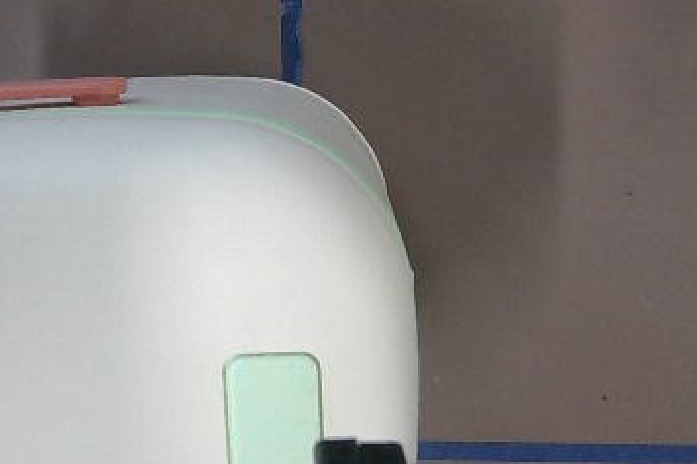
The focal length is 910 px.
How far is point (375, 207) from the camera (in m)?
0.26
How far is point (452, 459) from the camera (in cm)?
44.3
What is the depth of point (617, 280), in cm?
42.0
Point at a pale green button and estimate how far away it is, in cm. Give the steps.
Location: (271, 386)
Endpoints: (226, 431), (321, 431)
Size in pixels = 321 - 226 = 95 px
True size ~ 2.5 cm
Depth = focal length * true size / size in pixels = 910 * 2.5 / 95 = 23.9 cm
